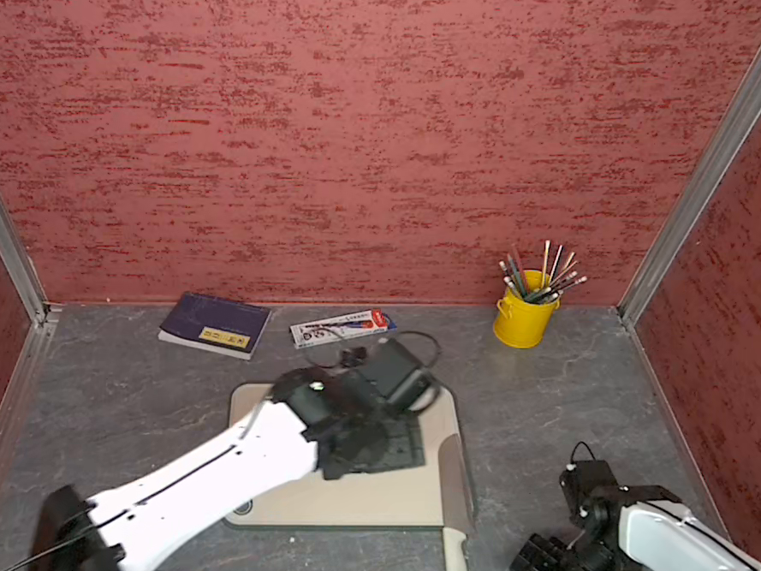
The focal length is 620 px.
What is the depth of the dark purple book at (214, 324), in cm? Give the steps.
Real span ~ 18.8 cm
Edges: (168, 313), (259, 336)
Span in pixels = sqrt((259 - 168)**2 + (336 - 313)**2) = 94 px
Distance from the camera = focal length * real span / span in pixels = 620 * 18.8 / 94 = 124.0 cm
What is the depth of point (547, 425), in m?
1.062
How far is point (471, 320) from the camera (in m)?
1.223
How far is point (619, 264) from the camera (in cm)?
119.9
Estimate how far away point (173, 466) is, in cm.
49.4
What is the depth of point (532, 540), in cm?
84.2
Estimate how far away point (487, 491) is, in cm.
98.5
